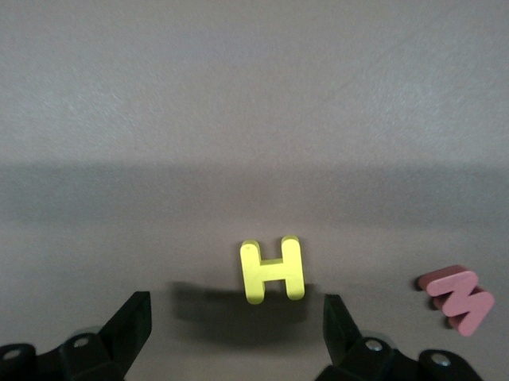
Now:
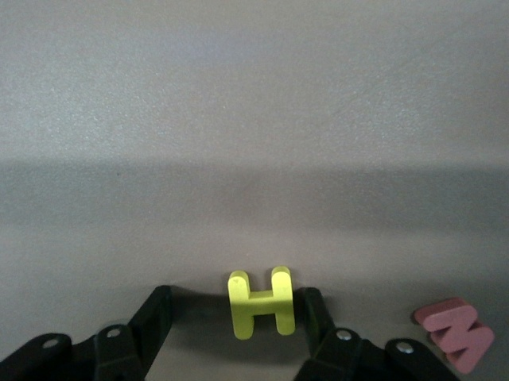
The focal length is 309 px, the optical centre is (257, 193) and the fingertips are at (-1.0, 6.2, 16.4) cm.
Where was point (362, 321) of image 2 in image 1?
[368, 288]
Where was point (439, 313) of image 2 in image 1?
[441, 278]
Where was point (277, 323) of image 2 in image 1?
[288, 288]
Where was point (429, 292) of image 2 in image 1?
[431, 259]
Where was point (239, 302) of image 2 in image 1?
[251, 268]
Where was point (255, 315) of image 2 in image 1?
[266, 281]
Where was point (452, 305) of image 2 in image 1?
[453, 271]
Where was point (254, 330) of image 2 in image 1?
[265, 297]
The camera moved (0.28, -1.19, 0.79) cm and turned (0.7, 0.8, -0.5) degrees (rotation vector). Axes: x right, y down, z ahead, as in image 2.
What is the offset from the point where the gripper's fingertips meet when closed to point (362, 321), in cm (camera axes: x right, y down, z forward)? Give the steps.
Same point in image 1: (368, 288)
Lens distortion: small
Corrected for the turn = (368, 288) rotated by (-0.7, -0.8, 0.5) degrees = (363, 293)
Parallax in y = 293 - 321 = -28 px
Pixels from centre = 293 - 193 = 100 px
Depth = (focal length * move down - pixels from centre * move ahead) / parallax = (309 * (-1.19) - 100 * 0.79) / (-28) = (-367.71 - 79) / (-28) = -446.71 / (-28) = 16.0 cm
Right of the camera = (x - centre x) * depth / focal length = (362 - 257) * 16.0 / 309 = 5.4 cm
Down from the camera = (y - centre y) * depth / focal length = (321 - 193) * 16.0 / 309 = 6.6 cm
From the fingertips = (right, down, depth) - fingertips = (5.4, 6.6, 16.0) - (-1.0, 6.2, 16.4) = (6.4, 0.4, -0.4) cm
Would closing now pinch that exact spot? no
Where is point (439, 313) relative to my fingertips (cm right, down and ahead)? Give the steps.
Same point in image 1: (441, 278)
Lens distortion: small
Corrected for the turn = (441, 278) rotated by (-0.7, -0.8, 0.5) degrees = (435, 283)
Parallax in y = 283 - 313 = -30 px
Pixels from centre = 283 - 193 = 90 px
Depth = (focal length * move down - pixels from centre * move ahead) / parallax = (309 * (-1.19) - 90 * 0.79) / (-30) = (-367.71 - 71.1) / (-30) = -438.81 / (-30) = 14.6 cm
Right of the camera = (x - centre x) * depth / focal length = (439 - 257) * 14.6 / 309 = 8.6 cm
Down from the camera = (y - centre y) * depth / focal length = (313 - 193) * 14.6 / 309 = 5.7 cm
From the fingertips = (right, down, depth) - fingertips = (8.6, 5.7, 14.6) - (-1.0, 6.2, 16.4) = (9.6, -0.5, -1.8) cm
Would closing now pinch that exact spot? no
